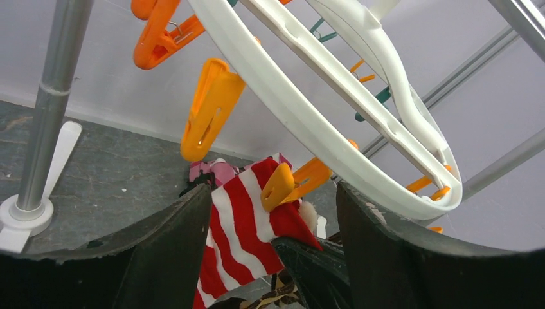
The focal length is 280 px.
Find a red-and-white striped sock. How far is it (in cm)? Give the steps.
Pixel: (241, 259)
Endpoints: (214, 190), (257, 277)
Size in pixels = sqrt((257 - 214)^2 + (277 - 190)^2) = 97 px
Physical size: about 7.1 cm
Distance = focal length * physical size / size in pixels = 280 * 7.1 / 97 = 20.5 cm
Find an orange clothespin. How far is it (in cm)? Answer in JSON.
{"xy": [288, 186], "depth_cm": 15.8}
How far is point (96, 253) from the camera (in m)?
0.06
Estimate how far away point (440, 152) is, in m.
0.29
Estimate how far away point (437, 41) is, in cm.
64.7
